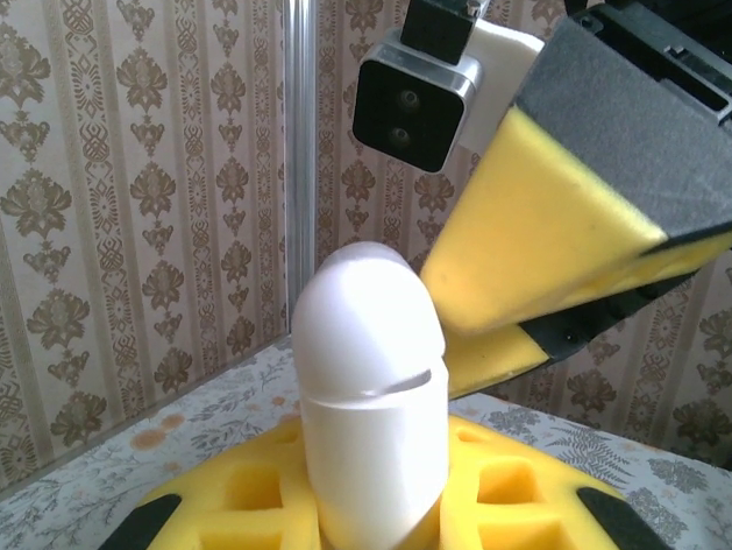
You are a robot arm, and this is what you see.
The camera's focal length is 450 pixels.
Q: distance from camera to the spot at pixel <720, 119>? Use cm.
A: 8.7
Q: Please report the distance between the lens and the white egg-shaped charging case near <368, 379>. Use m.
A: 0.060
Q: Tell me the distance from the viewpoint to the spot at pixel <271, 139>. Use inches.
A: 30.6
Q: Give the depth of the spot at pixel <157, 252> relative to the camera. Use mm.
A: 630
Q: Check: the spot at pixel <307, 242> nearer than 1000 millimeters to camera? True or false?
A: True.
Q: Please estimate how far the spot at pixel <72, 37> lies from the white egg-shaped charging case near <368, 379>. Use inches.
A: 23.5
